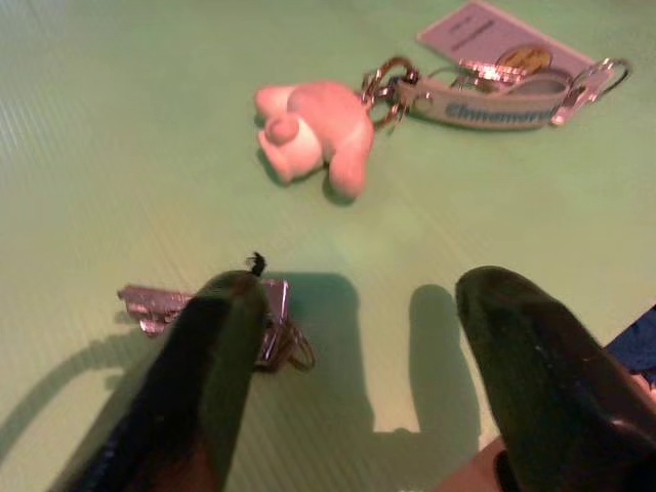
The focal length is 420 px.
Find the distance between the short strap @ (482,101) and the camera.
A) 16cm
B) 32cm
A
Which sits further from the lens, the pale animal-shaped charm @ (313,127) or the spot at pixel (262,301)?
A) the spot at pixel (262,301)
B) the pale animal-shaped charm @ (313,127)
B
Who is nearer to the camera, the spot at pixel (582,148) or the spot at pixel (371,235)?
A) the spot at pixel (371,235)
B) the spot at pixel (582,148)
A
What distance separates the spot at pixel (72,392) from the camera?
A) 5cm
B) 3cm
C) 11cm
C
